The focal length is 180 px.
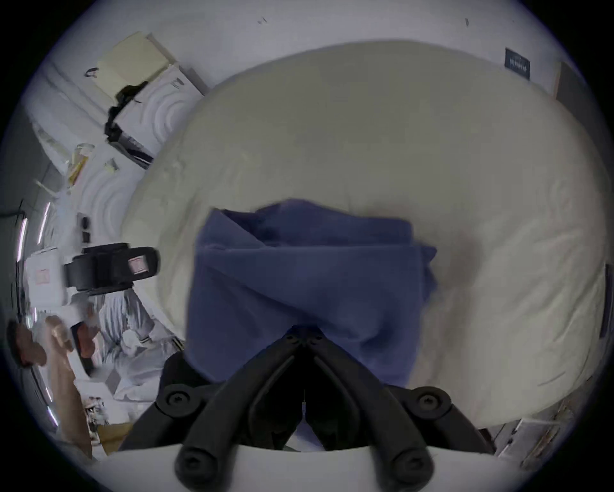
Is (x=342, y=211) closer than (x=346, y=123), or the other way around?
(x=342, y=211)

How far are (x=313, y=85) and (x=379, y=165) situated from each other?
29.4 cm

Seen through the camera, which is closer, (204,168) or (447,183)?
(447,183)

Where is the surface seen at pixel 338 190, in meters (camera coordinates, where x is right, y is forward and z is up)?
(0.034, 0.188, 0.060)

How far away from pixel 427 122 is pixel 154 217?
60.9 centimetres

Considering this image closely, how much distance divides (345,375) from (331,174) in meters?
0.194

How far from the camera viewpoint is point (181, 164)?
1.289 feet

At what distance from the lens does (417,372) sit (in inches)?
4.40

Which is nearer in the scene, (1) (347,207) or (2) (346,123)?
(1) (347,207)

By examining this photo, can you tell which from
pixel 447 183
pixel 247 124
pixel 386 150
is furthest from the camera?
pixel 247 124

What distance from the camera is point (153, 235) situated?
342 millimetres

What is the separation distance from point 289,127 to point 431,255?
27.3 centimetres

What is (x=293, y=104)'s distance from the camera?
28.5 centimetres

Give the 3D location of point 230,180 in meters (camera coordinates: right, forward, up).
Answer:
(-0.123, 0.265, 0.106)

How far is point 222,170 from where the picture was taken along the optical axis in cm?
28.6

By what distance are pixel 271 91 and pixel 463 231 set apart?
508 millimetres

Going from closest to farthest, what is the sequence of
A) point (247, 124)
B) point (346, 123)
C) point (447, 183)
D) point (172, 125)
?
point (447, 183) < point (346, 123) < point (247, 124) < point (172, 125)

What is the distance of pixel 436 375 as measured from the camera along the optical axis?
0.339 ft

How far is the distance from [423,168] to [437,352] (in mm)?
182

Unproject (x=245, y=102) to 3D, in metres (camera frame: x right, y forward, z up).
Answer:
(-0.174, 0.390, 0.408)

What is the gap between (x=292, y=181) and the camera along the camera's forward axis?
21.5 cm

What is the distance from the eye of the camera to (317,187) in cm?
19.9

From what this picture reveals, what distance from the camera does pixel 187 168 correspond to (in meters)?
0.364
